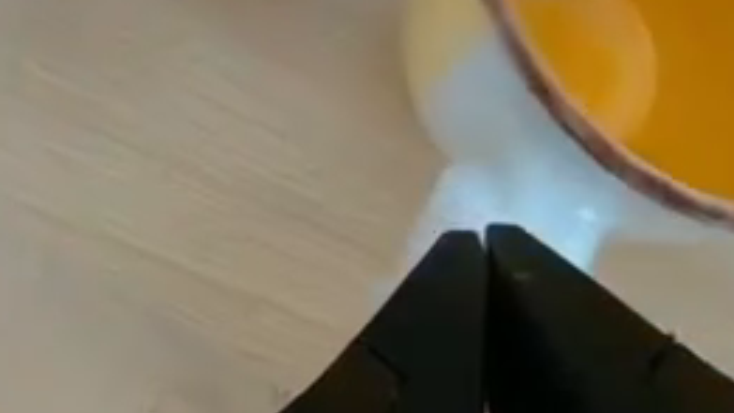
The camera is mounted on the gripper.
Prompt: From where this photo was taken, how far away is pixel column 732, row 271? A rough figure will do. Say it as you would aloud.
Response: Twenty-two centimetres.

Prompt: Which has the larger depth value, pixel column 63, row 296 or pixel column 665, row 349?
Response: Pixel column 63, row 296.

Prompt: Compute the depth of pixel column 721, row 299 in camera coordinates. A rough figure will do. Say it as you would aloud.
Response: Twenty-two centimetres.

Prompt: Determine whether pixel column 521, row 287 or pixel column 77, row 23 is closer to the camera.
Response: Pixel column 521, row 287.

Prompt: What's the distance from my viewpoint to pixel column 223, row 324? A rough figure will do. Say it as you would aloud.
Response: Twenty centimetres.

